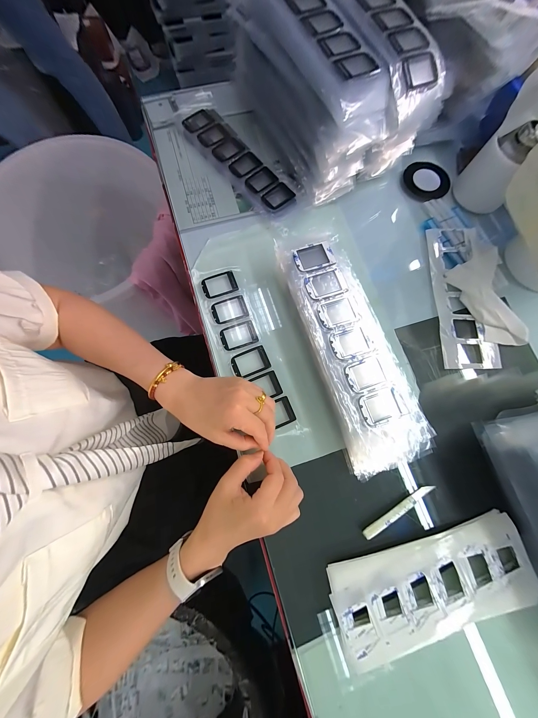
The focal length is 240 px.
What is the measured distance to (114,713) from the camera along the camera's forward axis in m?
0.597

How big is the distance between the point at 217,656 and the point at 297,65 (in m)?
1.209

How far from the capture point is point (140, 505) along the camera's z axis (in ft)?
1.331

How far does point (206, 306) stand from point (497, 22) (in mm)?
597

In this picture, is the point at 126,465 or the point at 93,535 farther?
the point at 126,465

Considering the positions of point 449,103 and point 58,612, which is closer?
point 58,612

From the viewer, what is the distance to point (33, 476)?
0.610 ft

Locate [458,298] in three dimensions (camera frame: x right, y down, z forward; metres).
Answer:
(0.301, -0.096, 0.381)

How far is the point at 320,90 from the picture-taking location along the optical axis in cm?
30.8

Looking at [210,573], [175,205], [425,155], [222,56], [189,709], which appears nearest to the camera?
[210,573]

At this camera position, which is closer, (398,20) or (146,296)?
(398,20)

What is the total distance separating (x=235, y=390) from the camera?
259mm

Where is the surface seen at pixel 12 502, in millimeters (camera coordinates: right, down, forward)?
(-183, 102, 171)

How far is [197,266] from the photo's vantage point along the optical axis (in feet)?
1.205

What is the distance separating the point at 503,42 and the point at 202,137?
1.492ft

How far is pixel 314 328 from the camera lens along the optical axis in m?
0.297

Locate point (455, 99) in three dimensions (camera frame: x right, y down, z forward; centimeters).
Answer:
(31.4, -43.7, 40.4)

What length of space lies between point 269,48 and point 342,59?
122mm

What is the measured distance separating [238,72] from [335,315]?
0.481 metres

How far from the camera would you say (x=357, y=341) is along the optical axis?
29.2cm

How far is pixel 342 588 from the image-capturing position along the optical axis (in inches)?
10.68

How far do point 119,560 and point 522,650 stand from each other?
1.908 feet

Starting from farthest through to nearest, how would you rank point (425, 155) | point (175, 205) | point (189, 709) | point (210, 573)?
1. point (189, 709)
2. point (425, 155)
3. point (175, 205)
4. point (210, 573)
